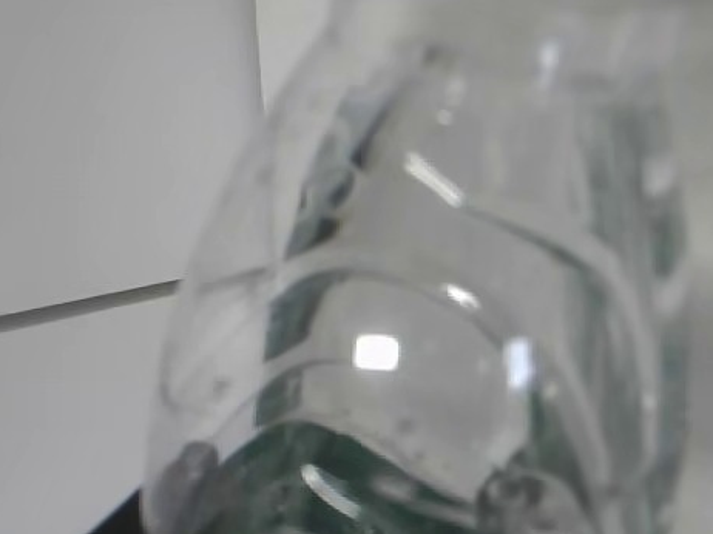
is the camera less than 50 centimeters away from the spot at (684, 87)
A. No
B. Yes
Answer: B
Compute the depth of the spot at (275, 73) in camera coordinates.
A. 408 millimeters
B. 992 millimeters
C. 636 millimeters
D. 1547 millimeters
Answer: A
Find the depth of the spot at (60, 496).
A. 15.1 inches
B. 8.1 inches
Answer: A
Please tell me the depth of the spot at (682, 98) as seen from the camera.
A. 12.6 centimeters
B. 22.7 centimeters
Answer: B
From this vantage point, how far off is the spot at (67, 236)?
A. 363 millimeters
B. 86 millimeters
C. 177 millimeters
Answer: A
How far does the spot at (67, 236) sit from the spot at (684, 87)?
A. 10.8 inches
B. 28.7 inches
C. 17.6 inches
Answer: A
